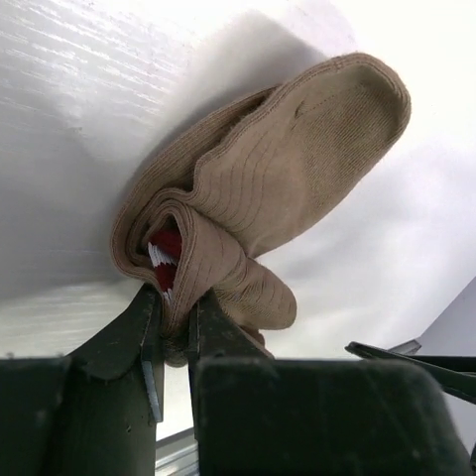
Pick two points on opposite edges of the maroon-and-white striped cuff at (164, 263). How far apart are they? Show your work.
True span: about 2.3 cm
Opposite edges: (164, 227), (164, 297)
Span in the image = 297 - 227 = 70 px
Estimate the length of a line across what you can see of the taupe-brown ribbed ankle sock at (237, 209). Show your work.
True span: about 9.1 cm
Opposite edges: (167, 332), (323, 63)
Span in the image = sqrt((323 - 167)^2 + (332 - 63)^2) = 311 px
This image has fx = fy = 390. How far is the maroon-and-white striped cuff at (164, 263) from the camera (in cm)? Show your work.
Distance from the camera = focal length * true span / span in the image = 390 * 2.3 / 70 = 12.8 cm
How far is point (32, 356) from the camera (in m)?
0.154
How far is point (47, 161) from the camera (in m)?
0.105
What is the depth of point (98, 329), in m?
0.162
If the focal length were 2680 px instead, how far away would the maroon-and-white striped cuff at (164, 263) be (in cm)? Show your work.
Distance from the camera = focal length * true span / span in the image = 2680 * 2.3 / 70 = 88.1 cm
